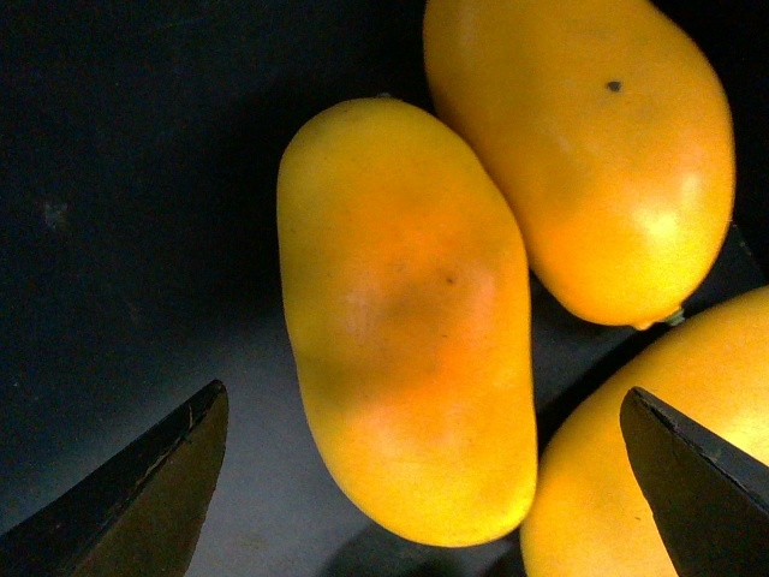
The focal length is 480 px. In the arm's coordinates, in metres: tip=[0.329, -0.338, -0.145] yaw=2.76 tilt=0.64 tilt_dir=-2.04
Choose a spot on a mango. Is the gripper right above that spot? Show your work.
Mango: pixel (409, 326)
Spot straight below the gripper: (420, 400)
Gap right in the picture ≈ -0.003 m
Gap up in the picture ≈ 0.015 m
Picture right, in the arm's axes = (cos(yaw), sin(yaw)) = (cos(2.76), sin(2.76)) = (-0.928, 0.372)
Picture up, in the arm's axes = (-sin(yaw), cos(yaw)) = (-0.372, -0.928)
Move = gap right * picture right + gap up * picture up = -0.003 * (-0.928, 0.372) + 0.015 * (-0.372, -0.928) = (-0.003, -0.015) m
Target = tip + move = (0.329, -0.338) + (-0.003, -0.015) = (0.326, -0.353) m
Length of the move = sqrt((-0.003)^2 + (-0.015)^2) = 0.015 m
Lined up (within 0.02 m)? 0.015 < 0.02, so yes
